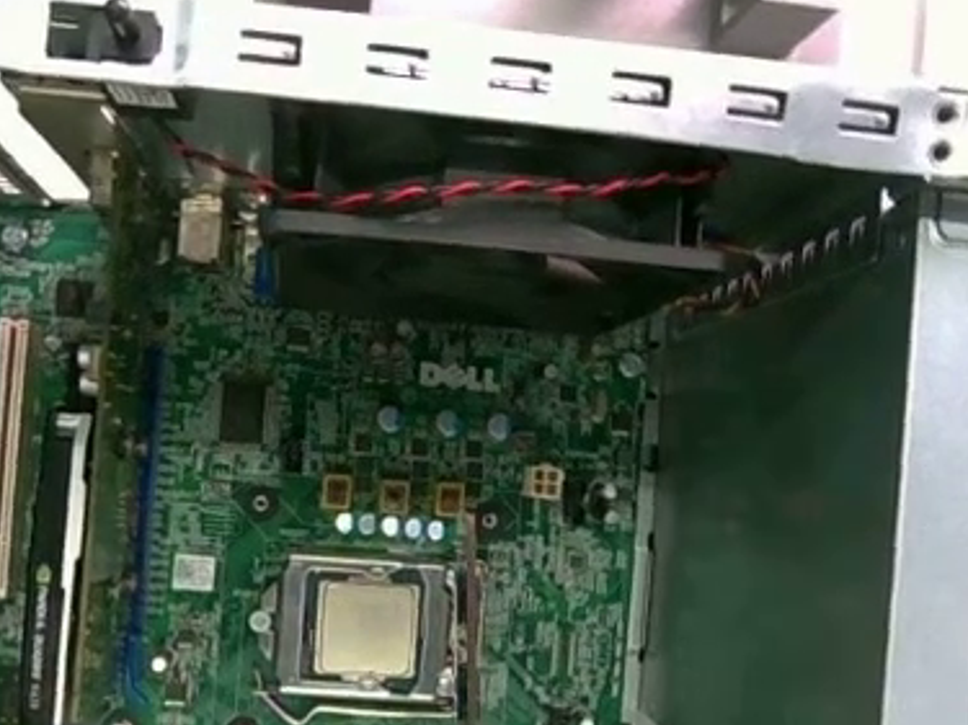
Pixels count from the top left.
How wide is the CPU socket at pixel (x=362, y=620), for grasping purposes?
6 cm
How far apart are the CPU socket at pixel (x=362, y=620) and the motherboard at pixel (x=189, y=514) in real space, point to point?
7 cm
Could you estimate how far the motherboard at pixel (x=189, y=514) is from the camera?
33 cm
